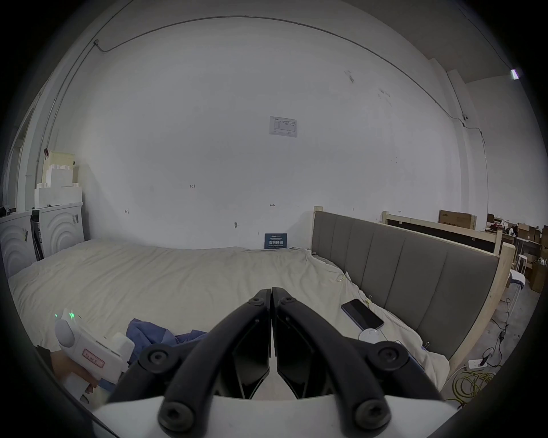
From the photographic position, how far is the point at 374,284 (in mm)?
517

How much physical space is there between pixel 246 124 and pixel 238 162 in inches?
12.38

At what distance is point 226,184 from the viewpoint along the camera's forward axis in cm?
114.3

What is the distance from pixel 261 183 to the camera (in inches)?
46.86

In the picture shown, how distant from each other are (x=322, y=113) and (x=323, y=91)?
26.1 cm

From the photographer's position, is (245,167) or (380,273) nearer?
(380,273)

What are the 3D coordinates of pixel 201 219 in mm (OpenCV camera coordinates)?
(-546, -3, 1140)

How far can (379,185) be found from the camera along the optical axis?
1387mm

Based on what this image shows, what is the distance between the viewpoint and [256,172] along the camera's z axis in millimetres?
1173

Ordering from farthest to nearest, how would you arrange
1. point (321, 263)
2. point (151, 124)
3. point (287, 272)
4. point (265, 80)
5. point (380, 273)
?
point (265, 80)
point (151, 124)
point (321, 263)
point (287, 272)
point (380, 273)

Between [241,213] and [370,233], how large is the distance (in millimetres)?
881

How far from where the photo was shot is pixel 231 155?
112.0cm

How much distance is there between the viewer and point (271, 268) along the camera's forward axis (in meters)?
0.85

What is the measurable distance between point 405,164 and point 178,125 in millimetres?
2348

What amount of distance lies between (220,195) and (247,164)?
30.5 cm

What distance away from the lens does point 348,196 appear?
133.5 centimetres

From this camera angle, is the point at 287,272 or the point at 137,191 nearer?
the point at 287,272

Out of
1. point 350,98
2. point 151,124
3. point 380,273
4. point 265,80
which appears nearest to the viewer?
point 380,273

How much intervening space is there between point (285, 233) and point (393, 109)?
1.98 metres

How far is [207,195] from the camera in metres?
1.13

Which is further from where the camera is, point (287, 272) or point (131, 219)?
point (131, 219)

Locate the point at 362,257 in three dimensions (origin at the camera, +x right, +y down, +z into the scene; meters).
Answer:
(0.375, 0.159, 0.610)

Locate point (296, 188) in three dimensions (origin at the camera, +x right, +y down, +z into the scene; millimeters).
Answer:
(177, -243, 1244)
